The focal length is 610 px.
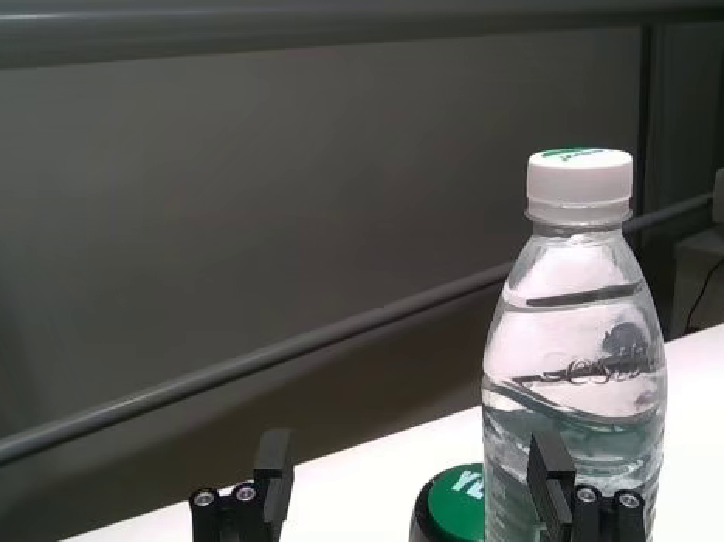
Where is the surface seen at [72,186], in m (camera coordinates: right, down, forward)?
(-0.332, -0.097, 0.705)

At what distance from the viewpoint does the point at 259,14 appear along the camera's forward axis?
0.567 meters

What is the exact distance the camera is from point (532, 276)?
19.5 cm

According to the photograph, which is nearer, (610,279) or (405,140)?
(610,279)

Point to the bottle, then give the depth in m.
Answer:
(572, 360), 0.185 m

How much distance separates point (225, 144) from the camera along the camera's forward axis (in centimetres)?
78.7

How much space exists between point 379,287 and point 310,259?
135 millimetres

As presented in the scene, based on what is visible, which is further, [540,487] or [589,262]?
[589,262]

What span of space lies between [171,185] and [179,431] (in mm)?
350

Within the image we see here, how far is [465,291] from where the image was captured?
837mm

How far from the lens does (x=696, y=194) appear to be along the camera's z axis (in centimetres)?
139.2

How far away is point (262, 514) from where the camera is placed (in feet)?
0.472

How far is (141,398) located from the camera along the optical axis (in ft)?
2.005

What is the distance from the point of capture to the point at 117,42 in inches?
20.02

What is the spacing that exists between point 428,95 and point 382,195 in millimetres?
171

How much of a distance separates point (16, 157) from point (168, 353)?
11.80 inches

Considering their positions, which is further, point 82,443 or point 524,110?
point 524,110

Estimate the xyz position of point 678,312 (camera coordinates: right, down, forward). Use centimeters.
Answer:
(57.0, 7.4, 107.3)
